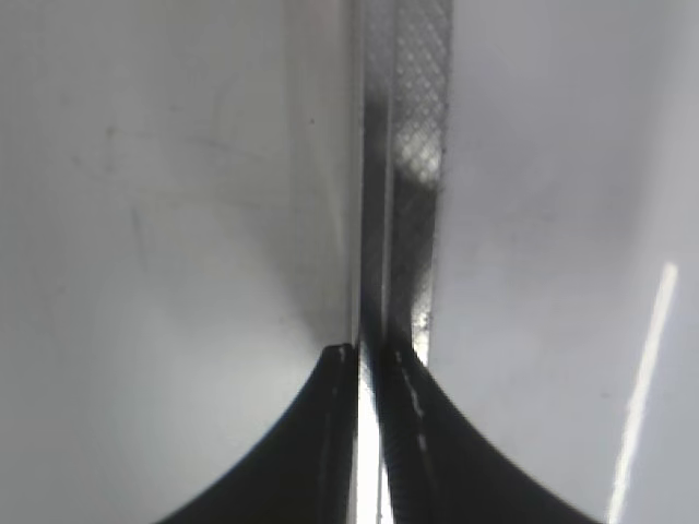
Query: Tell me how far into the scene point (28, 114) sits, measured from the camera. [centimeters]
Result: around 8.9 centimeters
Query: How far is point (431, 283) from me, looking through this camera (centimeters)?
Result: around 10.6 centimeters
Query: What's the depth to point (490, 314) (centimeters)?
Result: around 10.9 centimeters
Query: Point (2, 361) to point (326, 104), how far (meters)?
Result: around 0.078 meters
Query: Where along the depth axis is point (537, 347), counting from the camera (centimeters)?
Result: around 11.2 centimeters
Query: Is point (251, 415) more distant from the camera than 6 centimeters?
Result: yes
